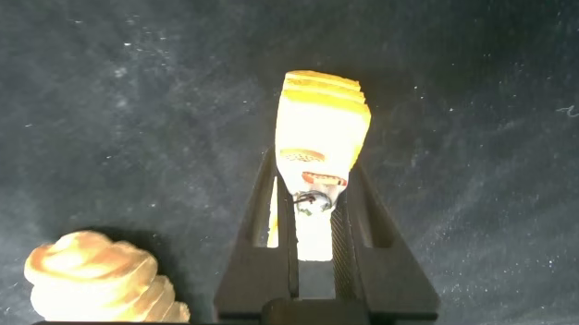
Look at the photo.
Is point (429,186) nearer the camera than point (555,96) is? (yes/no)
No.
Which is more close to camera, point (54,210) or point (240,298)?
Point (240,298).
Of the two, point (86,120) and point (121,311), which is closest to the camera?
Point (86,120).
